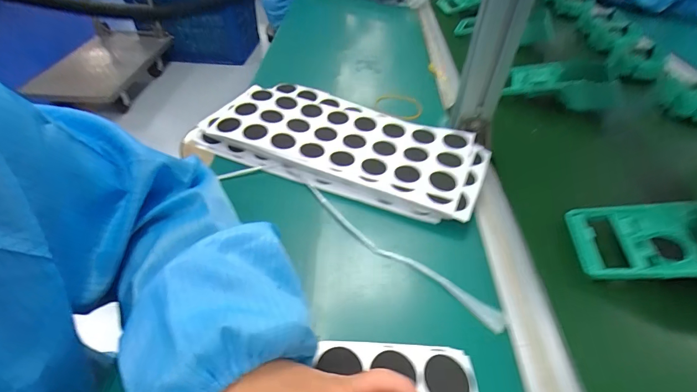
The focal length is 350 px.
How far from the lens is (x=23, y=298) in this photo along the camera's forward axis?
0.175 m

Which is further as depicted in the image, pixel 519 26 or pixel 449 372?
pixel 519 26

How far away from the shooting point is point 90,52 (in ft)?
6.266

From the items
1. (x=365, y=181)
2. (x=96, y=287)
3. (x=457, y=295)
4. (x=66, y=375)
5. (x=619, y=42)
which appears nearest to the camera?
(x=66, y=375)

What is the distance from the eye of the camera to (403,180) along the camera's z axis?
1.214 ft

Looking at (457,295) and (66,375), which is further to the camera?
(457,295)

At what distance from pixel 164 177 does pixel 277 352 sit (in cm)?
16.4

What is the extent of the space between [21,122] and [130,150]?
68mm

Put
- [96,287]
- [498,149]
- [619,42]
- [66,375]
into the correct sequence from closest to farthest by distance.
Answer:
[66,375] → [96,287] → [498,149] → [619,42]

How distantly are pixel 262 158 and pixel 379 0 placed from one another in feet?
2.186

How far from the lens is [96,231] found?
0.249 metres

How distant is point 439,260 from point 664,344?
62.1 cm

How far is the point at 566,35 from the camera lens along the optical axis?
829 millimetres

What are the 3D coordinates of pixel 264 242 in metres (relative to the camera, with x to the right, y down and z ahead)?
(-0.063, 0.035, 0.264)

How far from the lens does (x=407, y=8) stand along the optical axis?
0.802 metres

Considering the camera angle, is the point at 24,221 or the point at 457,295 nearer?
the point at 24,221

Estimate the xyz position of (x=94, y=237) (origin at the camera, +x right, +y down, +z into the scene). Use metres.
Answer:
(-0.178, 0.029, 0.248)

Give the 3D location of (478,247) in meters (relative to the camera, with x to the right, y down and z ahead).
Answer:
(0.126, 0.050, 0.341)

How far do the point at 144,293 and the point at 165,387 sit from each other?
0.065 meters

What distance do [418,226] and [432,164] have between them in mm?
74

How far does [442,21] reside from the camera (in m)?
0.774

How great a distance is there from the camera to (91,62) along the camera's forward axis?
6.266 feet

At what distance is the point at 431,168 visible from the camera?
1.251 ft
